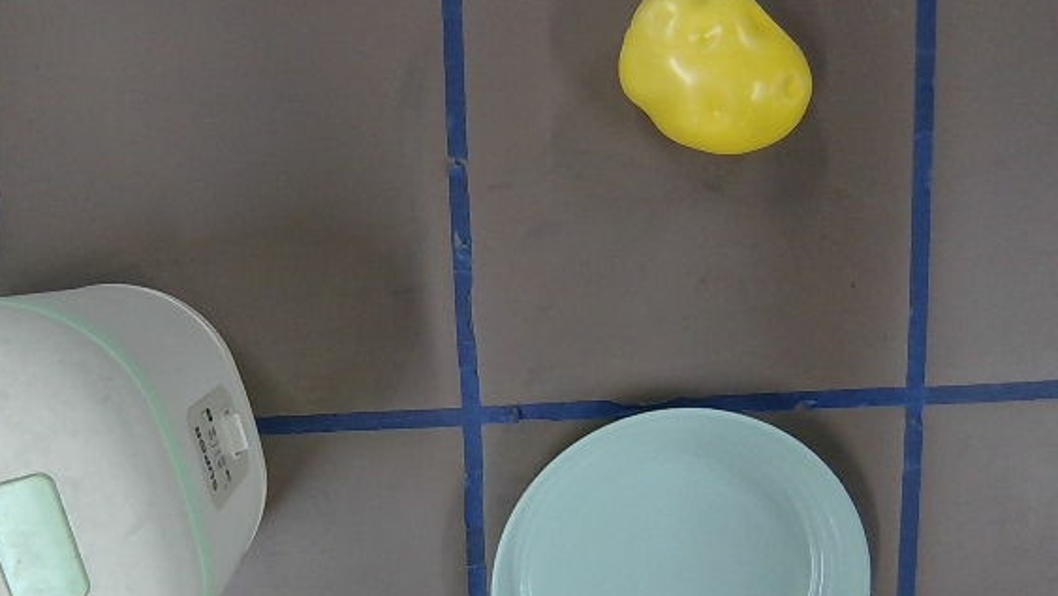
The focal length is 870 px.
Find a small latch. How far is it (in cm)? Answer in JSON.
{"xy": [233, 435], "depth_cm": 39.2}
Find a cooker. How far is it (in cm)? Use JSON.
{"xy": [27, 570], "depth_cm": 28.7}
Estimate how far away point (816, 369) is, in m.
0.468
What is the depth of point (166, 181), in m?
0.452
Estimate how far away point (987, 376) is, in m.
0.469
